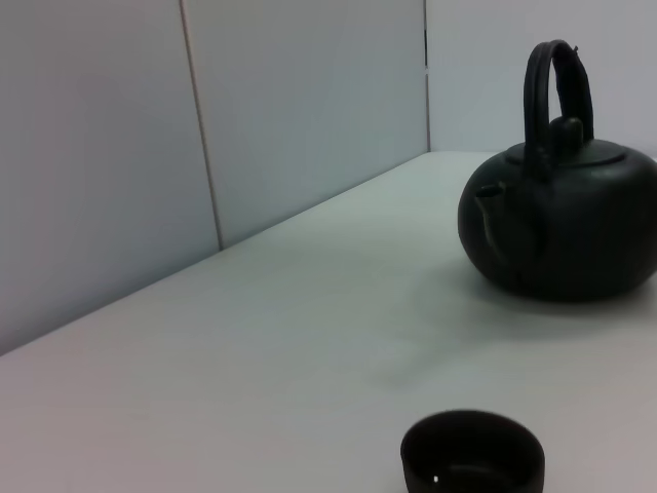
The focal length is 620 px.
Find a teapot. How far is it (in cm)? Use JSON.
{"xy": [565, 231], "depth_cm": 36.1}
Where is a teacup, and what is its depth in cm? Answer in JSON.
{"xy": [472, 464], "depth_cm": 25.4}
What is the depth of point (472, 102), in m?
0.797
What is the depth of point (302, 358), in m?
0.364
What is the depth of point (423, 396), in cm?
31.6
